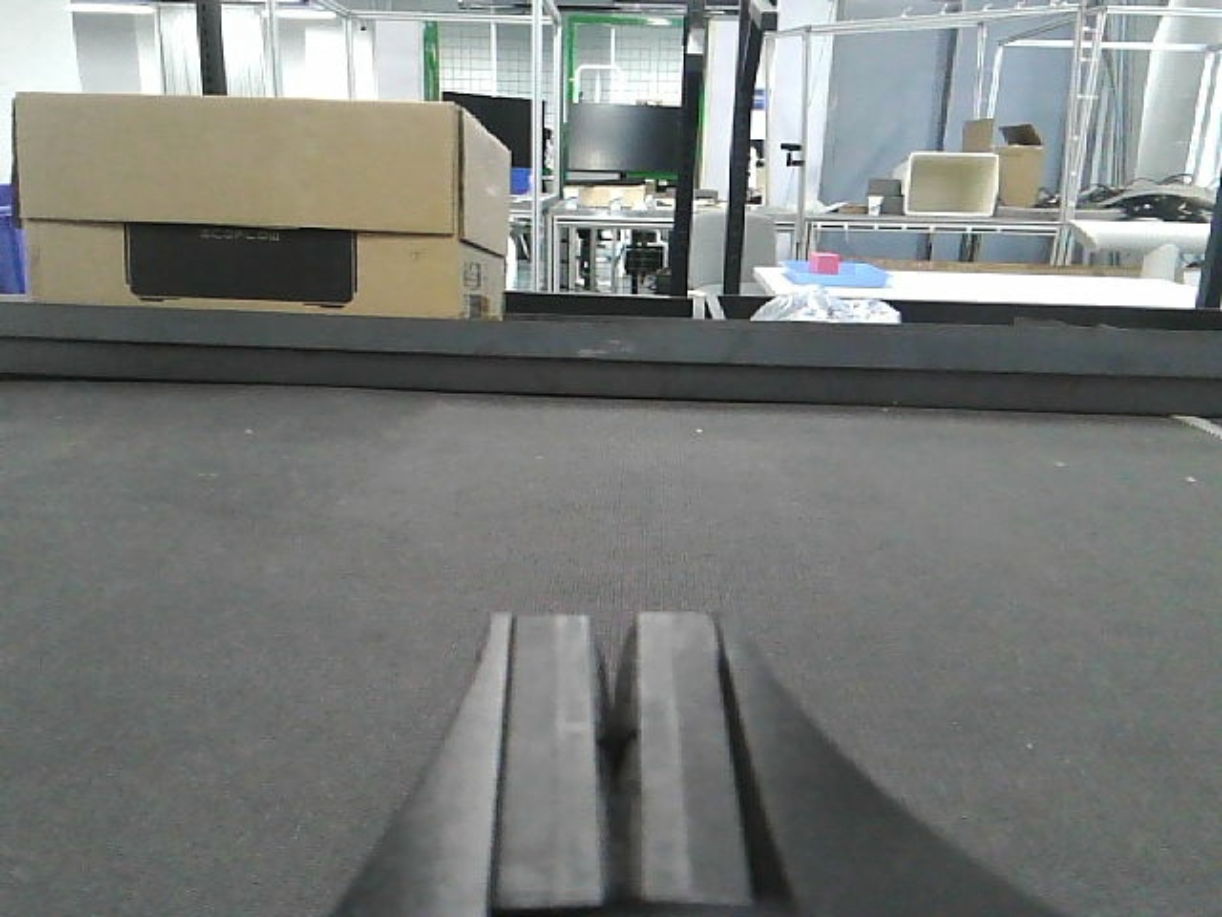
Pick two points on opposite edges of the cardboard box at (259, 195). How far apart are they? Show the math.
Actual size ~ 20.8 cm
Edge pixels: (257, 308), (262, 100)
Size in the image = sqrt((262 - 257)**2 + (308 - 100)**2) = 208 px
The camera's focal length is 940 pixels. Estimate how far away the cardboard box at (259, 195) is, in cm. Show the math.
Depth = focal length * actual size / size in the image = 940 * 20.8 / 208 = 94.0 cm
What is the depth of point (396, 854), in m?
0.07
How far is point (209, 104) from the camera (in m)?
0.95
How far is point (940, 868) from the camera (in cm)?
6.8
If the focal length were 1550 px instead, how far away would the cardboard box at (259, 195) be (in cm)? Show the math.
Depth = focal length * actual size / size in the image = 1550 * 20.8 / 208 = 155.0 cm
